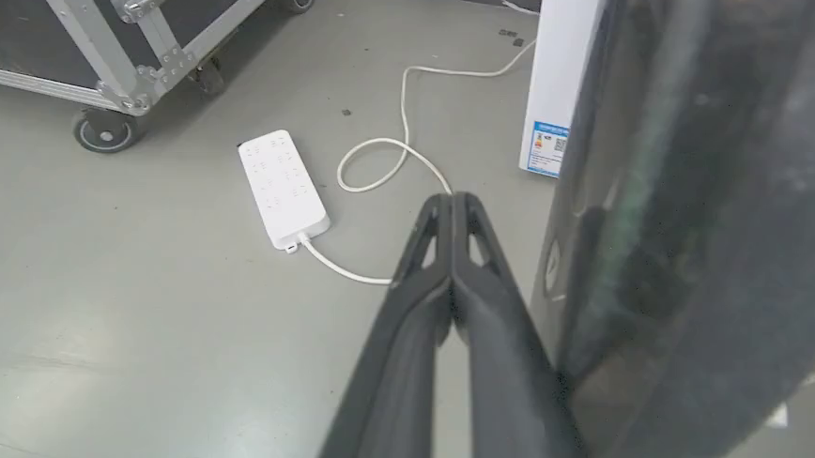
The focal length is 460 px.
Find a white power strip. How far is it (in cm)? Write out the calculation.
Position in the image: (293, 211)
Edges: (255, 202), (310, 179)
Size in pixels = sqrt((310 - 255)^2 + (202 - 179)^2) = 60 px
Real size ≈ 9.3 cm
Depth = focal length * real size / size in pixels = 460 * 9.3 / 60 = 71.3 cm
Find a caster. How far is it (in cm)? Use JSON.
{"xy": [109, 131], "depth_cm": 83.8}
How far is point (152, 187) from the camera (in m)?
0.813
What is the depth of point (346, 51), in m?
1.067
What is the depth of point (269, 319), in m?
0.643
